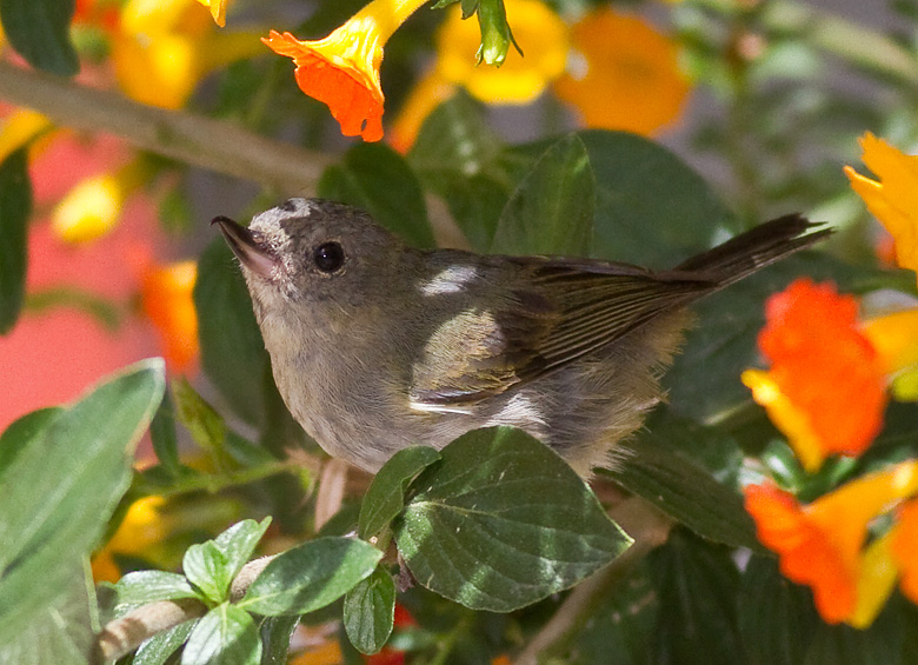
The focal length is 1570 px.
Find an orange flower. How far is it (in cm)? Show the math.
Location: (818, 373)
Edge pixels: (797, 281), (839, 453)
Span in pixels = √((839 − 797)² + (453 − 281)²) = 177 px
Actual span ≈ 2.6 cm
Distance = focal length × actual span / span in pixels = 1570 × 2.6 / 177 = 23.1 cm
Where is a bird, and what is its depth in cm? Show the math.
Location: (471, 330)
Edge pixels: (259, 325), (824, 235)
Span in pixels = √((824 − 259)² + (325 − 235)²) = 572 px
Actual span ≈ 11.7 cm
Distance = focal length × actual span / span in pixels = 1570 × 11.7 / 572 = 32.1 cm
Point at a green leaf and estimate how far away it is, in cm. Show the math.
Location: (504, 524)
Edge pixels: (400, 517), (629, 538)
Span in pixels = √((629 − 400)² + (538 − 517)²) = 230 px
Actual span ≈ 3.5 cm
Distance = focal length × actual span / span in pixels = 1570 × 3.5 / 230 = 23.9 cm
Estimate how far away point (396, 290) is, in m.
0.33
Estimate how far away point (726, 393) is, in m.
0.31
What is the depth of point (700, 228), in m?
0.33
